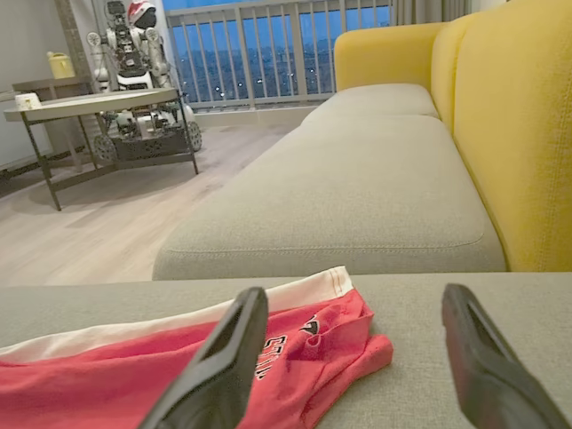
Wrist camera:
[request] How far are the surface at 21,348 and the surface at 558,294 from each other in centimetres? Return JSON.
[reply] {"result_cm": 43.5}
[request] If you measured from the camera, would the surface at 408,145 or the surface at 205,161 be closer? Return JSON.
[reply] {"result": "surface at 408,145"}
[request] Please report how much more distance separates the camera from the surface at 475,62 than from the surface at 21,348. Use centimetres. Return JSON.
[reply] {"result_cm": 60.2}
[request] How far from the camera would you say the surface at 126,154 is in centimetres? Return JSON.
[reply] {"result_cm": 273.6}
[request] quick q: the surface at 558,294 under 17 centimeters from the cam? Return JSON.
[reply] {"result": false}
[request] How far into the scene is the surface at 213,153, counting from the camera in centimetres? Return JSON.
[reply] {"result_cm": 274.9}
